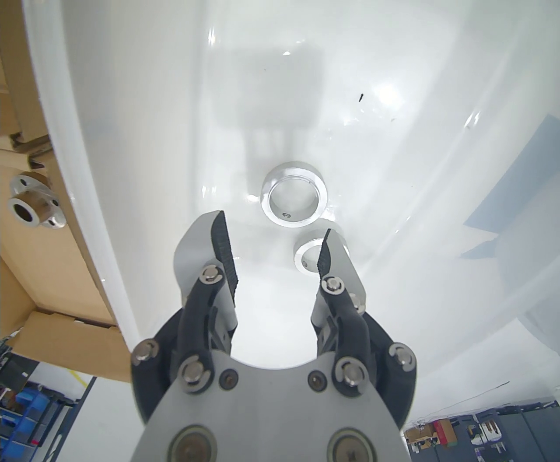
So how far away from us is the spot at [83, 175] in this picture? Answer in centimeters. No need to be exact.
Approximately 12 cm.

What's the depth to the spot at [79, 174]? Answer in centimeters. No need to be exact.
Approximately 11 cm.

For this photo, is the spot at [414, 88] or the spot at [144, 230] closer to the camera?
The spot at [414, 88].

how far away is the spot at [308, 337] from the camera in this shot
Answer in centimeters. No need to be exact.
Approximately 31 cm.

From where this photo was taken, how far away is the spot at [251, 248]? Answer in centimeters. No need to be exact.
Approximately 20 cm.

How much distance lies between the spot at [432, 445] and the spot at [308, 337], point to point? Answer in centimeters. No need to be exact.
Approximately 524 cm.

